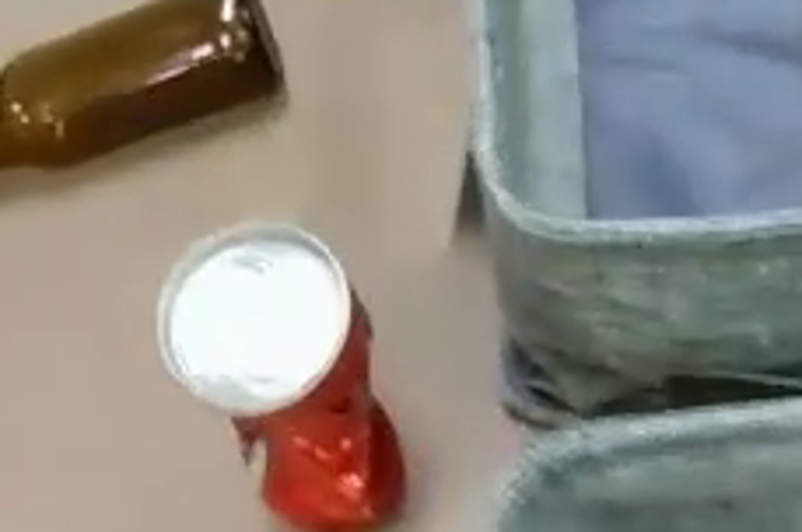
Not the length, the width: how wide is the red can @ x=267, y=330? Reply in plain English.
I'd say 0.042 m.
